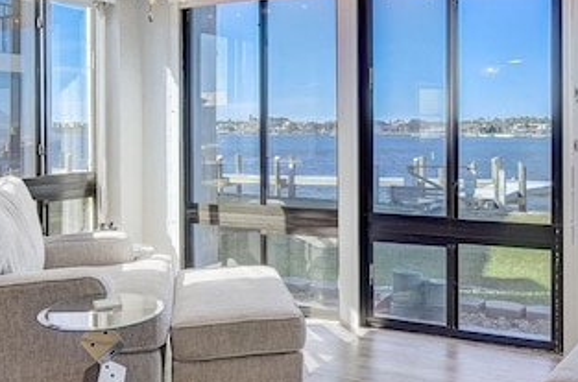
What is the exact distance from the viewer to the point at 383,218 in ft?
13.5

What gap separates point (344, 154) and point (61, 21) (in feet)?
7.60

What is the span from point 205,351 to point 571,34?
106 inches

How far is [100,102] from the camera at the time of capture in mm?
4658

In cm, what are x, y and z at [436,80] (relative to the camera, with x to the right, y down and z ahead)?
(98, -73, 384)

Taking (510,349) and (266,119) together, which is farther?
(266,119)

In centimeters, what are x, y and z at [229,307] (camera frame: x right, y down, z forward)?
(-28, 56, 303)

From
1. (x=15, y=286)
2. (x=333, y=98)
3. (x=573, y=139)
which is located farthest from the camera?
(x=333, y=98)

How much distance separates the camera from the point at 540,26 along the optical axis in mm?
3527

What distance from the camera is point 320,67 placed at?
4.19 meters

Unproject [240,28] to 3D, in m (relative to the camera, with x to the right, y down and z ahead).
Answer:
(-0.36, -1.24, 4.47)

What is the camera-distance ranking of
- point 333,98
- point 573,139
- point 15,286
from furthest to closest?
point 333,98
point 573,139
point 15,286

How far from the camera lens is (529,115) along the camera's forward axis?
3623 millimetres

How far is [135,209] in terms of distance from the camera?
4851mm

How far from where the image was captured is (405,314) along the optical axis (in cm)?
411

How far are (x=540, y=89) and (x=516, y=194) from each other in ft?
2.21

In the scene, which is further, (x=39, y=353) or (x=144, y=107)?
(x=144, y=107)

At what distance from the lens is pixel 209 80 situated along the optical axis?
4.69 m

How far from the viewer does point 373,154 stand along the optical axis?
13.5 feet

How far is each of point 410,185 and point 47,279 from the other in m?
2.33

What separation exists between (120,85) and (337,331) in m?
2.44

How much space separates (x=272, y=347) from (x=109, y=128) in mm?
2489

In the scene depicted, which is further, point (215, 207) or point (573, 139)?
point (215, 207)
